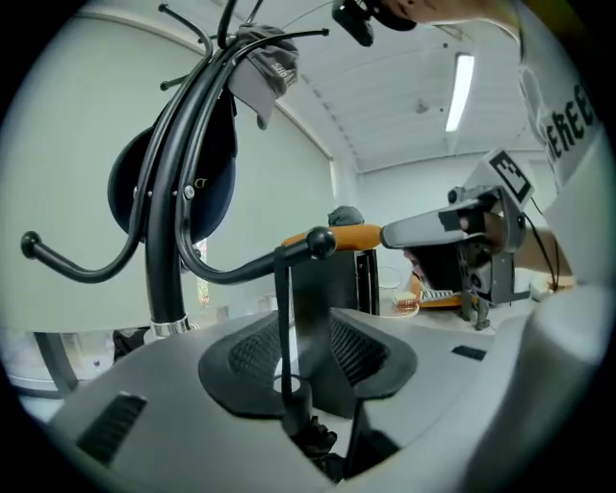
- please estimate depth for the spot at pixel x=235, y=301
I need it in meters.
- 0.716 meters
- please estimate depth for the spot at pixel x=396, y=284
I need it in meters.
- 2.511 meters
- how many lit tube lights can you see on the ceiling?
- There is one lit tube light.
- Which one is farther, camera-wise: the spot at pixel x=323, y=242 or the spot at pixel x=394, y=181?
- The spot at pixel x=394, y=181
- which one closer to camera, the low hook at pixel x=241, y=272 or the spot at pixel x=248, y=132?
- The low hook at pixel x=241, y=272
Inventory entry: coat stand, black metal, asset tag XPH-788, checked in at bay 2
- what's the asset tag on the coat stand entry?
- The asset tag is XPH-788.
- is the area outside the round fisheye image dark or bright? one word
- Dark
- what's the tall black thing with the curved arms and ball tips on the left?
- It's a coat rack.
